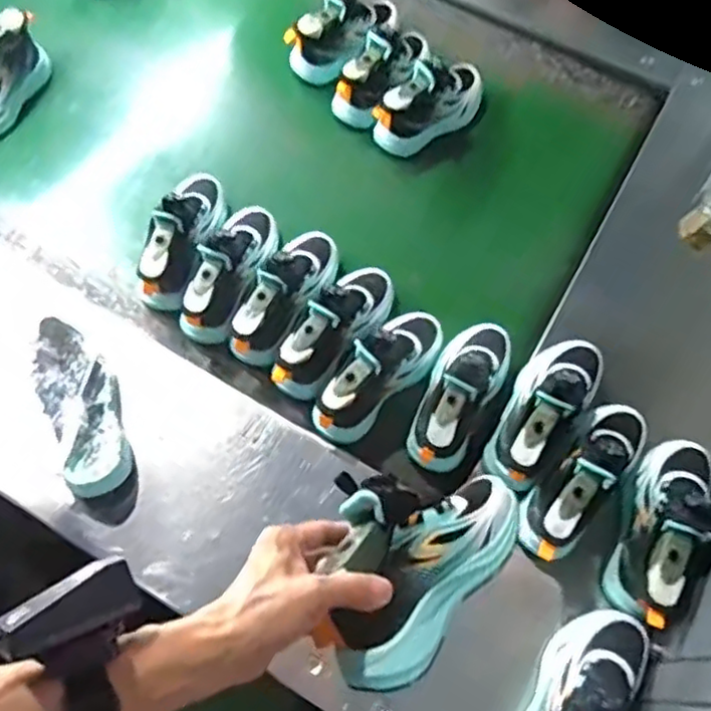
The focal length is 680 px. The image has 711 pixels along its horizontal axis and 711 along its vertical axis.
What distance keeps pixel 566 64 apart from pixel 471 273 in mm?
432

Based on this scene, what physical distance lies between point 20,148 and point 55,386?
44.1cm

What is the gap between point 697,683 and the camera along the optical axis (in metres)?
0.596

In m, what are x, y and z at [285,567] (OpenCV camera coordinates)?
(-0.046, 0.140, 0.449)

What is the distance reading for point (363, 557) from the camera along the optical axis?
1.579ft

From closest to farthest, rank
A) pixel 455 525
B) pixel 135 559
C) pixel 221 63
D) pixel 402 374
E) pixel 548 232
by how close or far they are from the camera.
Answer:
1. pixel 455 525
2. pixel 135 559
3. pixel 402 374
4. pixel 548 232
5. pixel 221 63

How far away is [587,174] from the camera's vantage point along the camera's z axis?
968mm

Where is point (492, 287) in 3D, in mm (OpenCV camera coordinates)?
(201, -99, 998)

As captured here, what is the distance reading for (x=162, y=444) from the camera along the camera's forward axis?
78.0cm

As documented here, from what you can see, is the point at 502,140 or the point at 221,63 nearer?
the point at 502,140

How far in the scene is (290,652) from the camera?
697 millimetres

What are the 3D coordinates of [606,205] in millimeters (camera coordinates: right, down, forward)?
(359, -215, 974)

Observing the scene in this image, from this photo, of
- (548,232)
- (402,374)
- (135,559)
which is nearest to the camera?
(135,559)

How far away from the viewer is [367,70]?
96.8 centimetres

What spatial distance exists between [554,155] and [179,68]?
2.297 ft

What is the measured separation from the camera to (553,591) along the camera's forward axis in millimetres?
724

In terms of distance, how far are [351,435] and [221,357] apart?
0.662 feet

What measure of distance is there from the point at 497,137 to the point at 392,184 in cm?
17.0

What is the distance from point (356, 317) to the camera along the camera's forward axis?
832mm

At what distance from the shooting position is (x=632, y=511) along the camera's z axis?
2.467 ft

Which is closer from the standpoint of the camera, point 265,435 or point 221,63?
point 265,435

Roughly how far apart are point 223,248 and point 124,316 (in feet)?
0.583

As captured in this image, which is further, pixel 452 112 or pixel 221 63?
pixel 221 63
